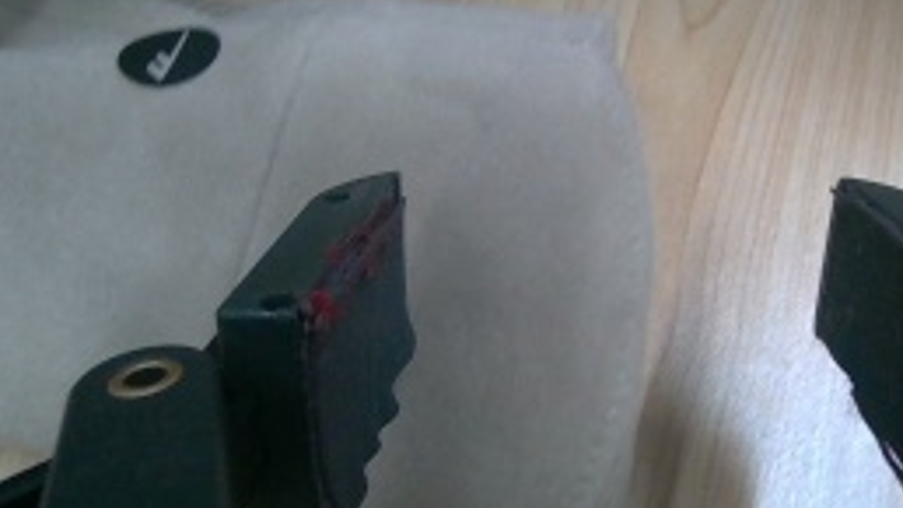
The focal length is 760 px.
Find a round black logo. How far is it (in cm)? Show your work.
Position in the image: (166, 57)
Edge pixels: (125, 72), (218, 41)
Size in the image = sqrt((218 - 125)^2 + (72 - 41)^2) = 98 px
Actual size ≈ 1.6 cm
Distance from the camera = focal length * actual size / size in the image = 760 * 1.6 / 98 = 12.4 cm
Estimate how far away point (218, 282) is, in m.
0.11
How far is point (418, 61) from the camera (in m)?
0.13
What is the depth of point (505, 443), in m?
0.10
